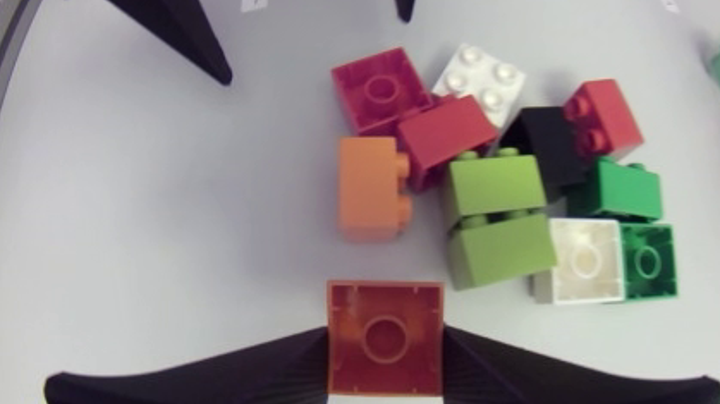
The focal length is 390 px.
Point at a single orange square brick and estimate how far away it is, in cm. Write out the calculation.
Pixel: (384, 330)
Edges: (385, 282), (385, 394)
Apparent size = 394 − 282 = 112 px
Physical size ≈ 3.0 cm
Distance = focal length × physical size ÷ apparent size = 390 × 3.0 ÷ 112 = 10.4 cm
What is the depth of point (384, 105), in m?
0.145
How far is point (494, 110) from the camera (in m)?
0.146
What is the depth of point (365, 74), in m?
0.151
